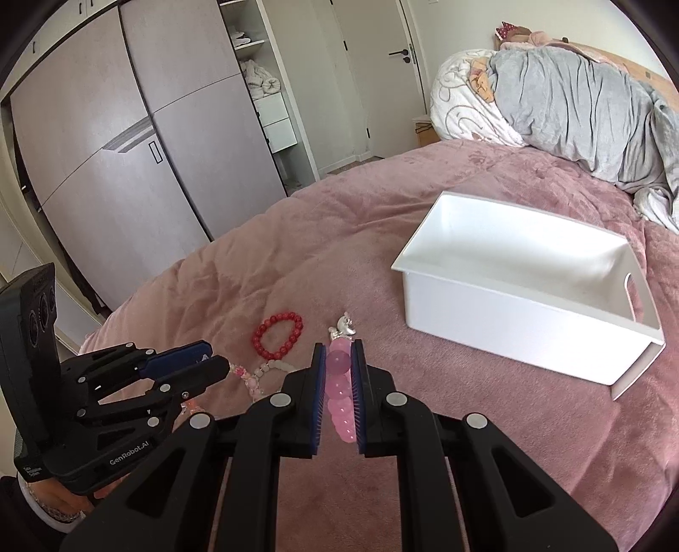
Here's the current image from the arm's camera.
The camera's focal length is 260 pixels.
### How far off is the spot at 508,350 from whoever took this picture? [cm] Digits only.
21.9

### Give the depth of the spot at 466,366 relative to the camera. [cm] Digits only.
23.8

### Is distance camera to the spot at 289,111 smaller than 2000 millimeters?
Yes

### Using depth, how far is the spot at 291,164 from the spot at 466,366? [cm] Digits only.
198.3

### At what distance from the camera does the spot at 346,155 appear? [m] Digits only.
2.396

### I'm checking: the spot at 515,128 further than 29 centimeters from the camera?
Yes

